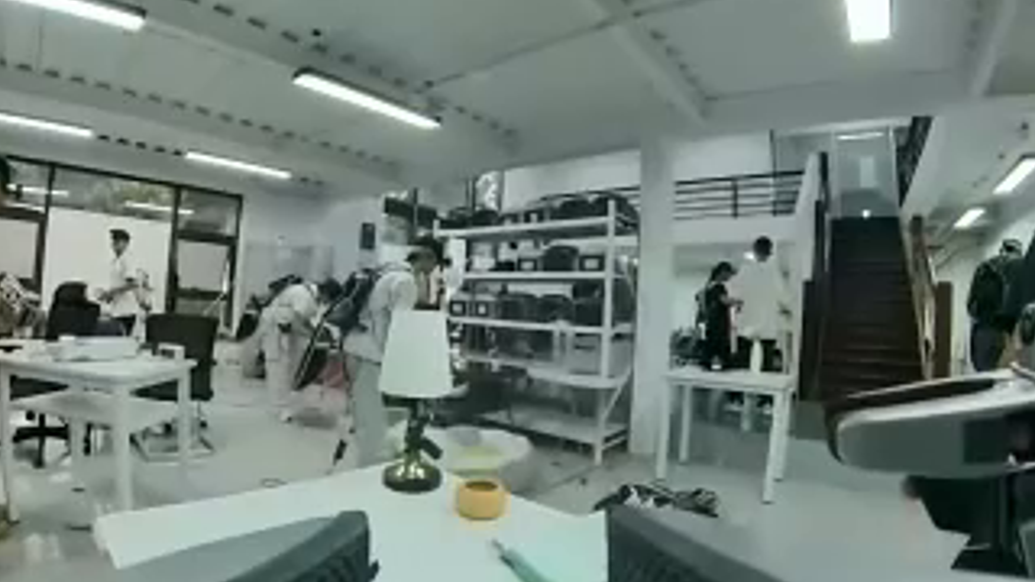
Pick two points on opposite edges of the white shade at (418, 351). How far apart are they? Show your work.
Physical size ~ 17.3 cm
Endpoints: (418, 312), (418, 399)
Size in pixels = 399 - 312 = 87 px
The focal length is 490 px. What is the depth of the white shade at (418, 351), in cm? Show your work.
Distance from the camera = focal length * physical size / size in pixels = 490 * 17.3 / 87 = 97.4 cm
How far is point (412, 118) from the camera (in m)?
3.388
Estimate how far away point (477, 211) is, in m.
4.429
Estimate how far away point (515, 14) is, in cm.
260.8
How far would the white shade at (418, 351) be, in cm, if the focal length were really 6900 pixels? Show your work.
Distance from the camera = focal length * physical size / size in pixels = 6900 * 17.3 / 87 = 1372.1 cm
